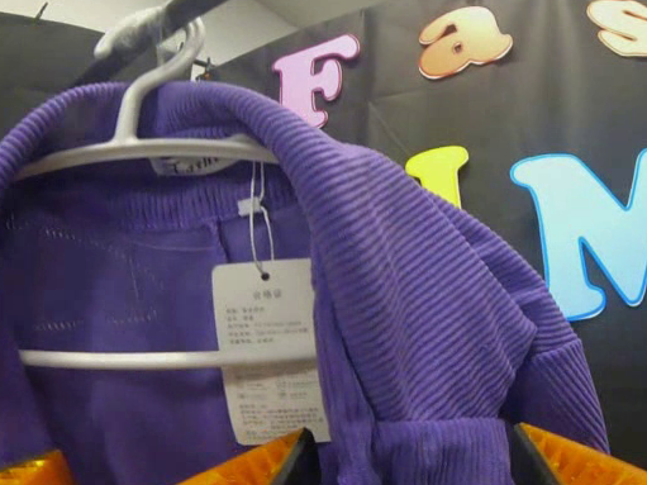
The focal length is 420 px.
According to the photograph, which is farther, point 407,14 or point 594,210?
point 407,14

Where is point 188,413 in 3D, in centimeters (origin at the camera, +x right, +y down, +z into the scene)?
(-6.5, 8.4, 16.1)

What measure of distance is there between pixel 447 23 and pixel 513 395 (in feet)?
3.286

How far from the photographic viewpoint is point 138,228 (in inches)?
6.63

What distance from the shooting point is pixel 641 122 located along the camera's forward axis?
515 mm

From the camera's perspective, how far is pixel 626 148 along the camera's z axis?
1.716 feet

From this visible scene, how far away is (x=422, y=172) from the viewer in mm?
755

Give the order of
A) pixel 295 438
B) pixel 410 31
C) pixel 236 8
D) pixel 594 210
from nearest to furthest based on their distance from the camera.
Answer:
pixel 295 438 → pixel 594 210 → pixel 410 31 → pixel 236 8

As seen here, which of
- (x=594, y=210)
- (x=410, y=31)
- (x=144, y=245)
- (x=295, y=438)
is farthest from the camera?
(x=410, y=31)

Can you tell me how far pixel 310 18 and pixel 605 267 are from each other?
2781mm

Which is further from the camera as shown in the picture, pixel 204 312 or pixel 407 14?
pixel 407 14

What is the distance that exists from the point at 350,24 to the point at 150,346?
1139mm

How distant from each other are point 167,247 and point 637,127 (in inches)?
28.69

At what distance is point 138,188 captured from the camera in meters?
0.168

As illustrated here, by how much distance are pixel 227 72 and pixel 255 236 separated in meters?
1.242

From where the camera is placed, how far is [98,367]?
0.148m

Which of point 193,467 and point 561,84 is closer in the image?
point 193,467

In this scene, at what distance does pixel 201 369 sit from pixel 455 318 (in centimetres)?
10.9

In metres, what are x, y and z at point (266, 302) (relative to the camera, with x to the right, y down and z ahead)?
(-0.024, 0.028, 0.167)

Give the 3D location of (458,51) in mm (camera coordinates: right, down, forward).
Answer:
(286, -502, 798)

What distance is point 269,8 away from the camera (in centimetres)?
239.8

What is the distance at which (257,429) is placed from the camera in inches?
6.32

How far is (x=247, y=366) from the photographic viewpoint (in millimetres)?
163
